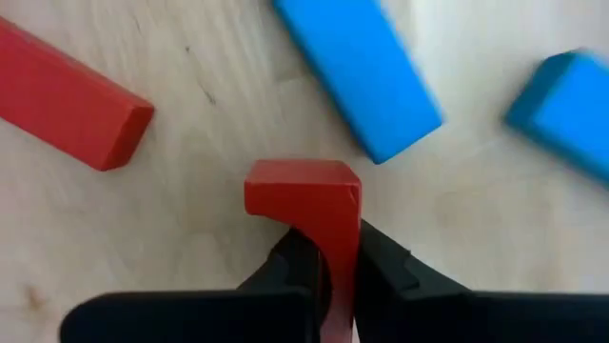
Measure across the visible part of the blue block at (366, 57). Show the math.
Real size: about 2.5 cm
Edges: (324, 84), (397, 38)
Apparent size = sqrt((397 - 324)^2 + (84 - 38)^2) = 86 px
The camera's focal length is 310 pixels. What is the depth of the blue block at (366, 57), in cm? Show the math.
Depth = focal length * real size / apparent size = 310 * 2.5 / 86 = 9.0 cm
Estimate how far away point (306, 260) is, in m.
0.070
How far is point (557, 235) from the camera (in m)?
0.118
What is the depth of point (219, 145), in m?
0.112
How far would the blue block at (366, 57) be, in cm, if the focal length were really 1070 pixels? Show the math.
Depth = focal length * real size / apparent size = 1070 * 2.5 / 86 = 31.1 cm
